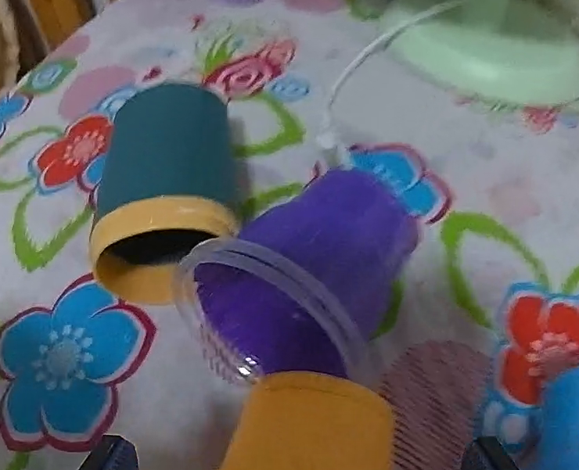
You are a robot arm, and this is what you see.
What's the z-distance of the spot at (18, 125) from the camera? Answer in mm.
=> 325 millimeters
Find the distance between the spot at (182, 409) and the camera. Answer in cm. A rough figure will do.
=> 19 centimeters
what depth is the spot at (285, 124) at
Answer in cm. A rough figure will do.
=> 30 centimeters
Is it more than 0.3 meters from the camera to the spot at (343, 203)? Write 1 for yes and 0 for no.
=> 0
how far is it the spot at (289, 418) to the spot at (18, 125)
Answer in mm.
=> 318 millimeters
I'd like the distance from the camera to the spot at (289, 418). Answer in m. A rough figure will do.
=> 0.13 meters
